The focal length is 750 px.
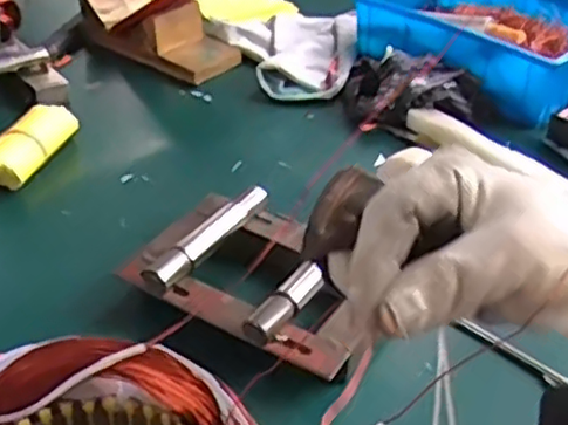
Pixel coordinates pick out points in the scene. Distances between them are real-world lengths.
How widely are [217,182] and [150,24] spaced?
26.8cm

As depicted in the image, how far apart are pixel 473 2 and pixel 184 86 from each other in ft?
1.31

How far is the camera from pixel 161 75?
94.1 centimetres

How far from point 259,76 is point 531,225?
65.7cm

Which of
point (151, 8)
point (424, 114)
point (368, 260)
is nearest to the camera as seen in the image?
point (368, 260)

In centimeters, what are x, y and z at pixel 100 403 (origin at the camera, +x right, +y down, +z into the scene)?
(-8.2, 8.6, 34.4)

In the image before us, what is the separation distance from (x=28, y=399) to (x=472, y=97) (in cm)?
65.5

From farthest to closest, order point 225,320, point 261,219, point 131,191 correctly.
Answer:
point 131,191 > point 261,219 > point 225,320

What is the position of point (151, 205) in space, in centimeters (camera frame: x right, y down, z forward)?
(-12.4, -0.7, 72.4)

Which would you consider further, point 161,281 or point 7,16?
point 7,16

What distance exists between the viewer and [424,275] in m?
0.27

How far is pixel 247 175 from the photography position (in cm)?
76.6

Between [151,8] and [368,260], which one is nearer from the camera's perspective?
[368,260]

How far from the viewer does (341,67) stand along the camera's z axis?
0.93 metres

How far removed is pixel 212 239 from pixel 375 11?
46.9 centimetres

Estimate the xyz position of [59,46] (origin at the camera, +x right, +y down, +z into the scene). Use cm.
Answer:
(-29.1, -21.6, 101.0)

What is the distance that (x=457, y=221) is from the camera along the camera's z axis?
0.29m

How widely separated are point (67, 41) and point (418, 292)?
0.86 metres

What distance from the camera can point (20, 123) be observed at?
2.499 ft

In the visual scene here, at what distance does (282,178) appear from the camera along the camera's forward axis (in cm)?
75.8

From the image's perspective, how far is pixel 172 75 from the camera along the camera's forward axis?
3.043 feet

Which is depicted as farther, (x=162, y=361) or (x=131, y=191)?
(x=131, y=191)

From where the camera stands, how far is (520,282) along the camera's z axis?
0.883ft
